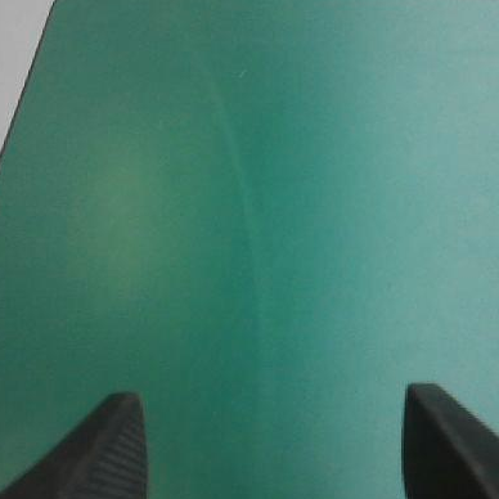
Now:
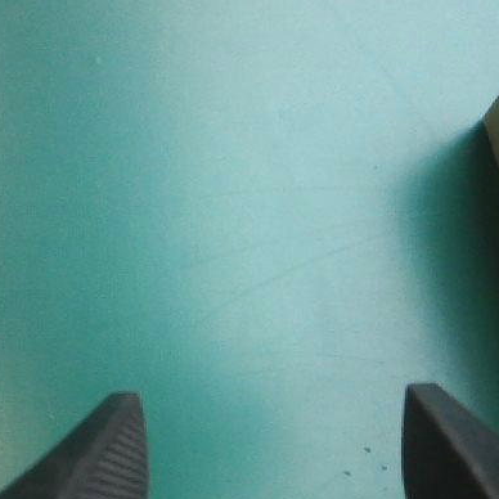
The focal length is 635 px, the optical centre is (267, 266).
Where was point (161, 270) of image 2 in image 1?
hidden
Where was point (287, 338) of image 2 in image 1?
out of view
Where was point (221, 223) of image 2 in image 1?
hidden
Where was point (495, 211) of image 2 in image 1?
out of view
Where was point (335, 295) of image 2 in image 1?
out of view
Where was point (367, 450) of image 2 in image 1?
out of view
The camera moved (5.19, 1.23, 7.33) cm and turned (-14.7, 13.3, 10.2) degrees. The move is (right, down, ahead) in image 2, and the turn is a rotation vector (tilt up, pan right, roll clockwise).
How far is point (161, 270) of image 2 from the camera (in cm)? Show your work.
In image 1: hidden, so can't triangulate
Depth by eye ~ 28.2 cm
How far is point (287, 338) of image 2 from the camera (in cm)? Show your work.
In image 1: out of view, so can't triangulate
Depth by eye ~ 28.4 cm
